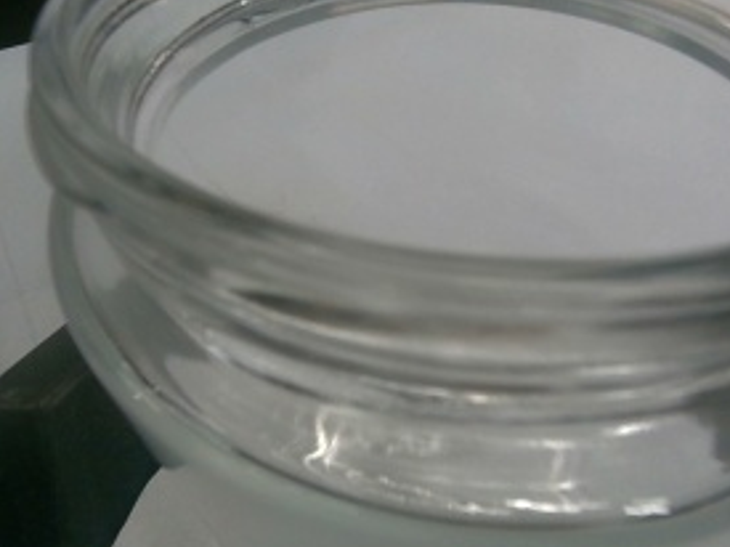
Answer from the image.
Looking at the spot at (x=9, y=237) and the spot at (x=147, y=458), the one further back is the spot at (x=9, y=237).
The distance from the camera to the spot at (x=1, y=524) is six centimetres.
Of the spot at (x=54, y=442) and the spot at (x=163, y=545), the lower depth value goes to the spot at (x=54, y=442).
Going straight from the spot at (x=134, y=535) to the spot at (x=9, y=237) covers seventeen centimetres.
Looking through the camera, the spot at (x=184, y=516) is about eighteen centimetres away.
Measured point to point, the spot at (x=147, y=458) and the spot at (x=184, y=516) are eleven centimetres apart.
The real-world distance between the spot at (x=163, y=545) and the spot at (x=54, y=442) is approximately thirteen centimetres.
